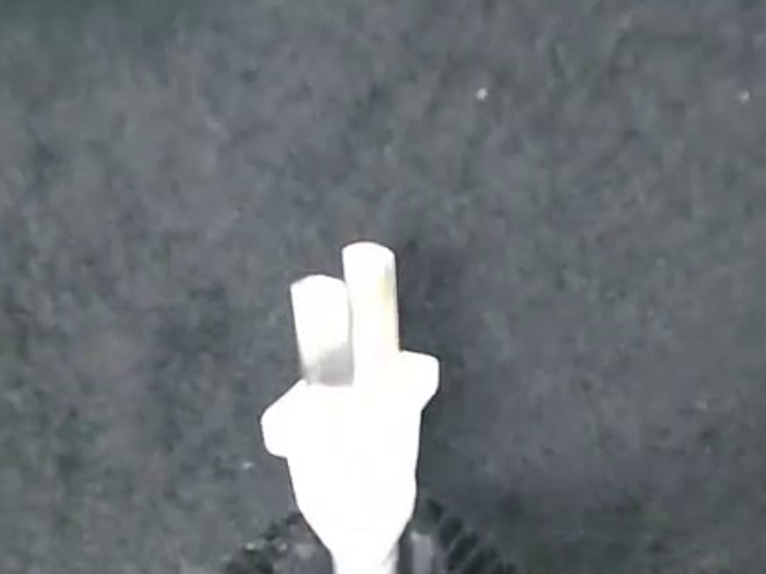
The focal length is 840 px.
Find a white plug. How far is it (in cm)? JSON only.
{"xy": [344, 425], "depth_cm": 10.3}
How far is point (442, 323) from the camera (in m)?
0.11
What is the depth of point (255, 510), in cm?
12.1
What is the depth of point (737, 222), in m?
0.10
